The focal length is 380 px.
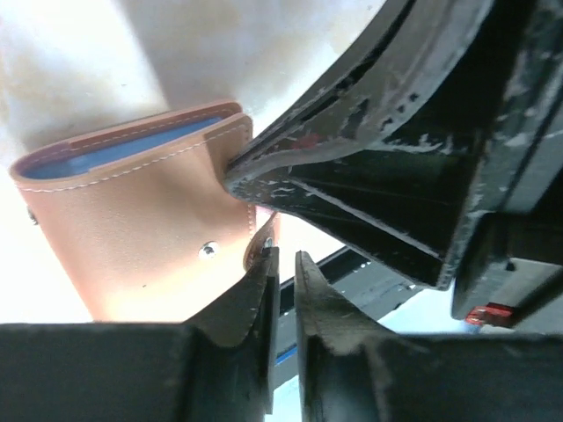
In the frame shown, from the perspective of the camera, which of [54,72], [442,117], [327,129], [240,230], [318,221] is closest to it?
[442,117]

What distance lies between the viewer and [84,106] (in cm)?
11.4

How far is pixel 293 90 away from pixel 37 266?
0.12 metres

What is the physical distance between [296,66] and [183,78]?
43 millimetres

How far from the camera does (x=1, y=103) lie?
10.2cm

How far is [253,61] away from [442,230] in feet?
0.28

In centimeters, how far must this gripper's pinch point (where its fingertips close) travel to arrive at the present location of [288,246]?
7.3

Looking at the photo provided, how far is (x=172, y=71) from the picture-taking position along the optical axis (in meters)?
0.12

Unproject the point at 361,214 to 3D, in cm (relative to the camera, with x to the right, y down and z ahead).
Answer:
(2.2, 0.1, 10.3)

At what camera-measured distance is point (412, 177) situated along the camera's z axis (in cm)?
9.3

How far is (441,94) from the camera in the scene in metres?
0.06

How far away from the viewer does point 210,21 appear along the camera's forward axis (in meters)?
0.12

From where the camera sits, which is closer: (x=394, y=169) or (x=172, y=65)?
(x=394, y=169)

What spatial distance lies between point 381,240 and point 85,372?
0.10 m

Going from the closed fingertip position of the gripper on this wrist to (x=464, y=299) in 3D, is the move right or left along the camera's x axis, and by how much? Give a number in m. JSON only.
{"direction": "right", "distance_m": 0.042}

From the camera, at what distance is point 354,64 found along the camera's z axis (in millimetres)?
86

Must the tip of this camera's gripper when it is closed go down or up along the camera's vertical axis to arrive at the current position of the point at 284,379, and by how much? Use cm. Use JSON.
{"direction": "down", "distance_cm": 13.4}

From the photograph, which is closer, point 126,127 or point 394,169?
point 394,169

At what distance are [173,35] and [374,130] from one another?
3.13 inches

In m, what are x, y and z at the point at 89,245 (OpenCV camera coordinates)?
(-0.061, 0.011, 0.121)

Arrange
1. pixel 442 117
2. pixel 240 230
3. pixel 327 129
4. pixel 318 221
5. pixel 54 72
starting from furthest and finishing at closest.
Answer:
pixel 240 230 → pixel 318 221 → pixel 54 72 → pixel 327 129 → pixel 442 117

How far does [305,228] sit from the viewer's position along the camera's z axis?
0.22m

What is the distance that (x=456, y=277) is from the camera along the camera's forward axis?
0.10 metres

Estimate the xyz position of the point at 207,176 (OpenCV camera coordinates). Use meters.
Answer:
(-0.026, -0.012, 0.133)

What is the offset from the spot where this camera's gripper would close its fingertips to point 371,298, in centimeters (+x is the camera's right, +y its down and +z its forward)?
(7.7, 5.7, 18.1)

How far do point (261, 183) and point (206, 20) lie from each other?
52 millimetres

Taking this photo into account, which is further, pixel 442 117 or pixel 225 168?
pixel 225 168
